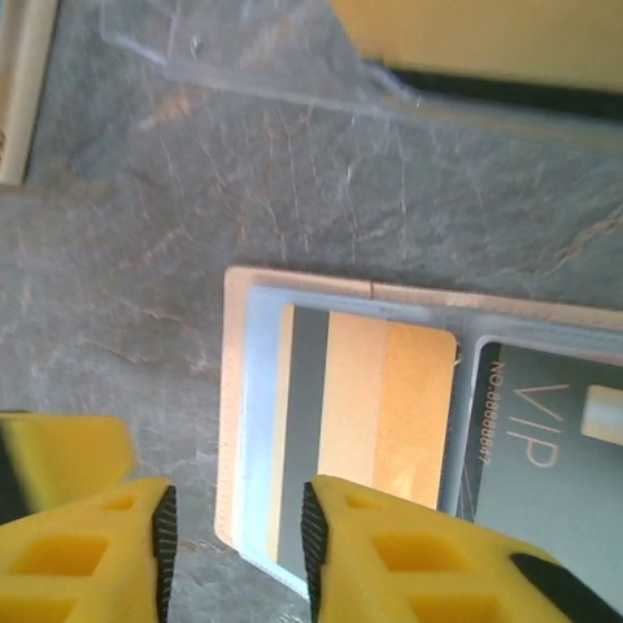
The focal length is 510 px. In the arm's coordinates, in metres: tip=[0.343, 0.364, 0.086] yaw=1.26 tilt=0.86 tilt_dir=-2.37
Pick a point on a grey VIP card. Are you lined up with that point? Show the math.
Grey VIP card: pixel (557, 448)
Where the gripper would land if lowered vertically: (398, 425)
Offset right in the image ~ 0.037 m
Offset up in the image ~ 0.002 m
Image right, in the arm's axes = (cos(yaw), sin(yaw)) = (cos(1.26), sin(1.26)) = (0.306, 0.952)
Image up, in the arm's axes = (-sin(yaw), cos(yaw)) = (-0.952, 0.306)
Move = offset right * image right + offset up * image up = 0.037 * (0.306, 0.952) + 0.002 * (-0.952, 0.306) = (0.009, 0.036) m
Target = tip + move = (0.343, 0.364) + (0.009, 0.036) = (0.352, 0.400) m
Length of the move = sqrt(0.009**2 + 0.036**2) = 0.037 m
Lined up (within 0.02 m)? 0.037 >= 0.02, so no
